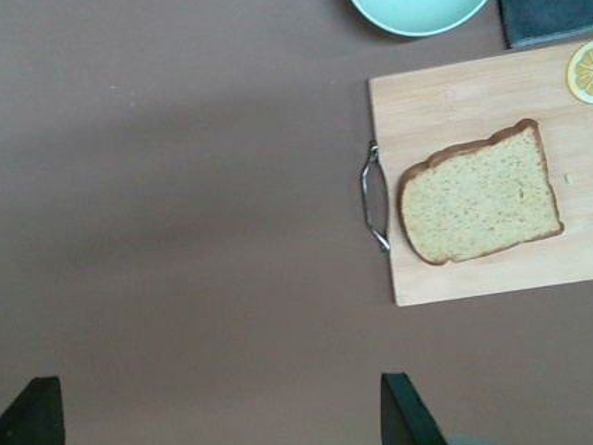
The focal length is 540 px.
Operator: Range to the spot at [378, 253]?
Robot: 56.3 cm
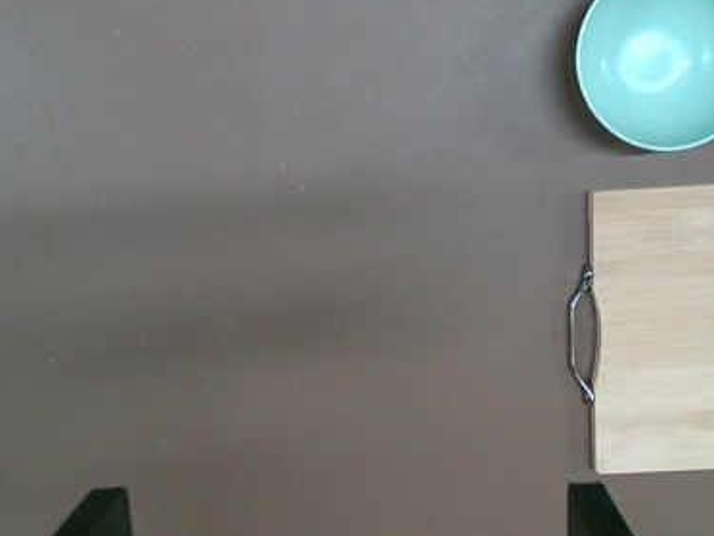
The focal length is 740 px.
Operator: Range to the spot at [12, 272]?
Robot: 62.0 cm
